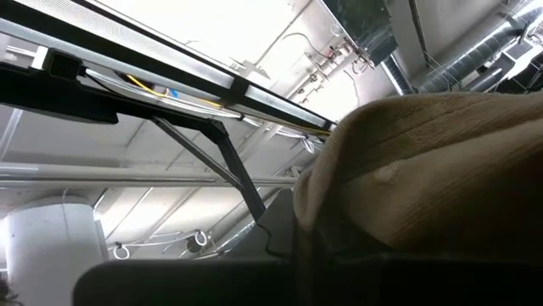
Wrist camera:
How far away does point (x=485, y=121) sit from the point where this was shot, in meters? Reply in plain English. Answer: Seen from the camera, point (x=485, y=121) lies at a depth of 0.088 meters.
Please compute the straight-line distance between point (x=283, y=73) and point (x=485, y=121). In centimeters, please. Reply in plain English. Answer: Measured in 3D, the distance from point (x=283, y=73) to point (x=485, y=121) is 303.5 centimeters.
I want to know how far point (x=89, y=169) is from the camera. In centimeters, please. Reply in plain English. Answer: The range from the camera to point (x=89, y=169) is 237.1 centimeters.
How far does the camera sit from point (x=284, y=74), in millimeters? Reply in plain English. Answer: The distance between the lens and point (x=284, y=74) is 3003 millimeters.
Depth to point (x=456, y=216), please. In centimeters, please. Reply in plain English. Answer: Point (x=456, y=216) sits 8.0 centimeters from the camera.
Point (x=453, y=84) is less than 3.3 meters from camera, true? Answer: No.
